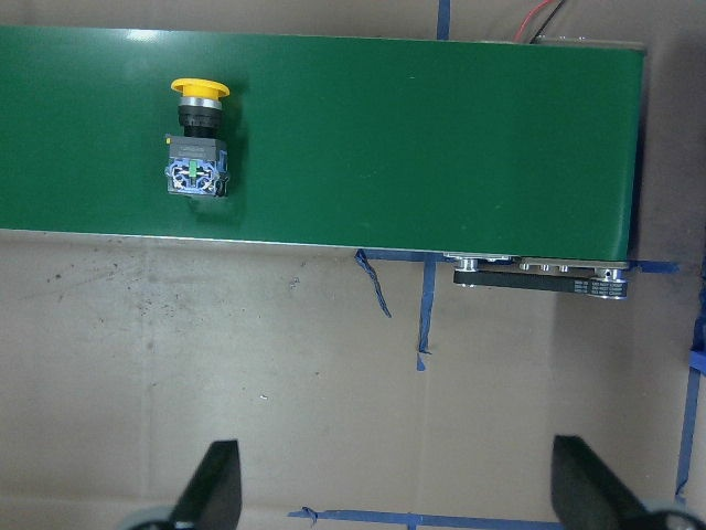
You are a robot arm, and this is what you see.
Operator: Guess how far the point at x=260, y=200 is from the lens. In centimetres, please.
Robot: 37.6
Operator: Which one is closer up, the point at x=340, y=146 or the point at x=566, y=32?
Robot: point at x=340, y=146
Operator: Which is at less depth: the point at x=79, y=380 or the point at x=78, y=213?
Robot: point at x=78, y=213
Operator: What depth does the camera see the point at x=509, y=186 at (centimetres)?
Robot: 37.1
